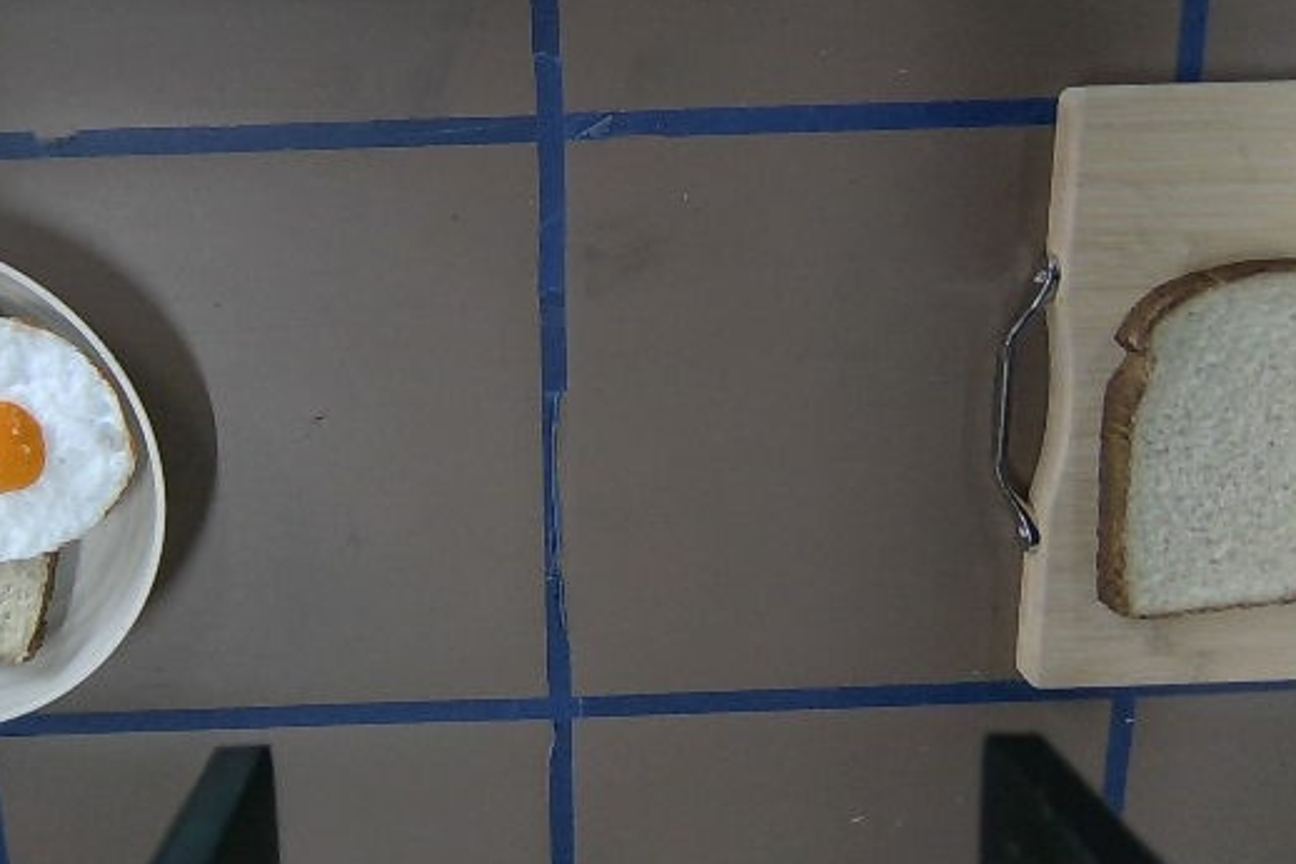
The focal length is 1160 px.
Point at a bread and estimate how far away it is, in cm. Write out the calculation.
Pixel: (1214, 415)
Opposite edges: (1212, 270), (1212, 608)
Apparent span = 608 - 270 = 338 px
Real span ~ 13.3 cm
Depth = focal length * real span / apparent span = 1160 * 13.3 / 338 = 45.6 cm
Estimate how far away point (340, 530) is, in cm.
46.2
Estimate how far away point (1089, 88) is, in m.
0.41
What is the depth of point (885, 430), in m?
0.45
